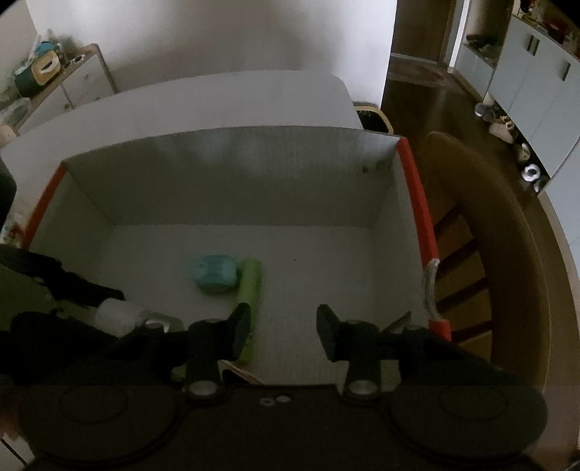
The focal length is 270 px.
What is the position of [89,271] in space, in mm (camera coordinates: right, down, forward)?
(-178, 18, 195)

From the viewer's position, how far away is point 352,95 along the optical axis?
3.184 ft

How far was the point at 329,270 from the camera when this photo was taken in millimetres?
205

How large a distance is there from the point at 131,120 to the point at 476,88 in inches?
93.49

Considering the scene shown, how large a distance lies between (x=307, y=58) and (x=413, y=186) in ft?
3.21

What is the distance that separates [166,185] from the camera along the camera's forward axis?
18.5cm

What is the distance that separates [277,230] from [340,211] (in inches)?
2.14

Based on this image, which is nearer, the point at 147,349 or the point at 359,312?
the point at 147,349

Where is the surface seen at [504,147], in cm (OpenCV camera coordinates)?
(146.9, -70.4, 130.1)

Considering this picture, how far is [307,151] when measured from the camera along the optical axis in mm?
157

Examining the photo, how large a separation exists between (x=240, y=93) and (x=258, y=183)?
0.24 metres

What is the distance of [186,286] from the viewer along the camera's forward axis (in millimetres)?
202

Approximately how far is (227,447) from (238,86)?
1.385 feet

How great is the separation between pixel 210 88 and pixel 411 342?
1.380ft

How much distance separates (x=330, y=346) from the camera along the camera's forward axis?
0.10 metres

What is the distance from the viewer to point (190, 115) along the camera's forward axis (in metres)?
0.32

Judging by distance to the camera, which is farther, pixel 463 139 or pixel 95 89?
pixel 463 139

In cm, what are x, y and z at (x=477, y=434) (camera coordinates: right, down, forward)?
(3.8, 3.7, 3.4)

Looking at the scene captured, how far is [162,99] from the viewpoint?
35.1 centimetres

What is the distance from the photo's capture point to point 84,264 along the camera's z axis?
0.19m

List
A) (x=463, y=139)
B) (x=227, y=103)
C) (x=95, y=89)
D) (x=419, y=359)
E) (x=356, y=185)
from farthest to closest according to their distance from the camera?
(x=463, y=139)
(x=95, y=89)
(x=227, y=103)
(x=356, y=185)
(x=419, y=359)

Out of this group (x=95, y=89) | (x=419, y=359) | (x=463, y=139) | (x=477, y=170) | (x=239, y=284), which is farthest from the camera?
(x=463, y=139)
